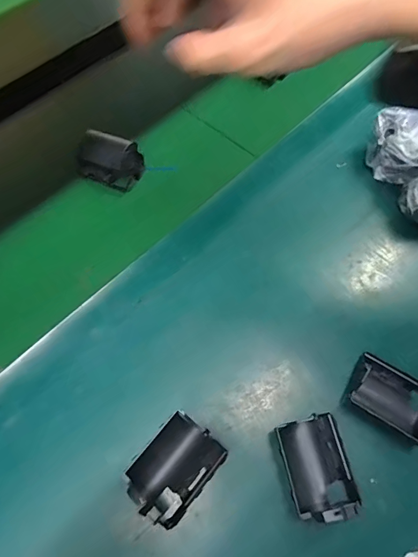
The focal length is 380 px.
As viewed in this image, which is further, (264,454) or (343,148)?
(343,148)

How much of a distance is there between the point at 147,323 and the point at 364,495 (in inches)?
9.12

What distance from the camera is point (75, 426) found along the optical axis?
32.8cm

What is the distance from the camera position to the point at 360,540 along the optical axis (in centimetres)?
29.6

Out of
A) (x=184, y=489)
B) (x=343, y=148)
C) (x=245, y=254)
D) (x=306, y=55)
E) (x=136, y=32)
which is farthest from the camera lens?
(x=343, y=148)

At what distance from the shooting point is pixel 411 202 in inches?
15.16

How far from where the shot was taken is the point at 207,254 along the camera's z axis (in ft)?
1.299

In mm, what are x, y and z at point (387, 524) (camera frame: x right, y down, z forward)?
(137, 189, 294)

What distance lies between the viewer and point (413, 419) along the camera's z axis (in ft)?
1.035

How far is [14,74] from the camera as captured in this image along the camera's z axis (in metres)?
0.833

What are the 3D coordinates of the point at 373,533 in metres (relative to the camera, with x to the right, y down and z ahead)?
(0.126, 0.196, 0.294)

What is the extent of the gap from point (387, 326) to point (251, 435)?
167mm

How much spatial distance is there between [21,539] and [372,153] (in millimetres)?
498

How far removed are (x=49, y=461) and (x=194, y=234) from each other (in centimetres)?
24.4

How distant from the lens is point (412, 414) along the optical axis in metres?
0.318

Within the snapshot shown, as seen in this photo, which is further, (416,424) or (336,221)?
(336,221)

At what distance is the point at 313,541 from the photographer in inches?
11.85

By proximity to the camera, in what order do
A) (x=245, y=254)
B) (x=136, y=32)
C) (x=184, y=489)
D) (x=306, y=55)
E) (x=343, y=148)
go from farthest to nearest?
(x=343, y=148) → (x=245, y=254) → (x=184, y=489) → (x=136, y=32) → (x=306, y=55)

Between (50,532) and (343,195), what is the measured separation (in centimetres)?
42.0

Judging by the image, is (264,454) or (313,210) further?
(313,210)

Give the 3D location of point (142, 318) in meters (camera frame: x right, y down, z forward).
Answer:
(-0.064, 0.039, 0.370)

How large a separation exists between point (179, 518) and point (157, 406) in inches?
3.41

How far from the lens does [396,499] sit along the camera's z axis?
0.988 ft
